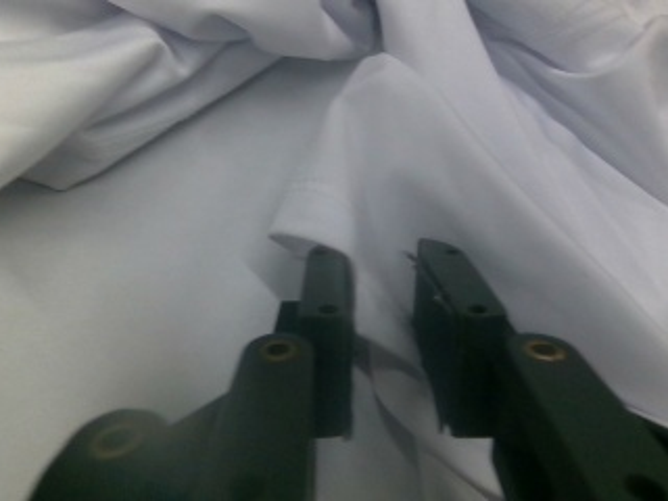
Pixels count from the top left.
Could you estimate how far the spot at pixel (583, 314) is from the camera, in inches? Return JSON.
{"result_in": 3.6}
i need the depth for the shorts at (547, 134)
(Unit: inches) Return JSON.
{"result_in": 6.3}
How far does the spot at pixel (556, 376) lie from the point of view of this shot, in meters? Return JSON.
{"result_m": 0.063}
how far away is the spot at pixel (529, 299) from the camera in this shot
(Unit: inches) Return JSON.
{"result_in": 3.8}
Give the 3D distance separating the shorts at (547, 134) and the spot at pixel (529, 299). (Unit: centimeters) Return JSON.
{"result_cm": 8.9}
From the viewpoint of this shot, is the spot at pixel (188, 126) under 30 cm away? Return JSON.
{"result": true}
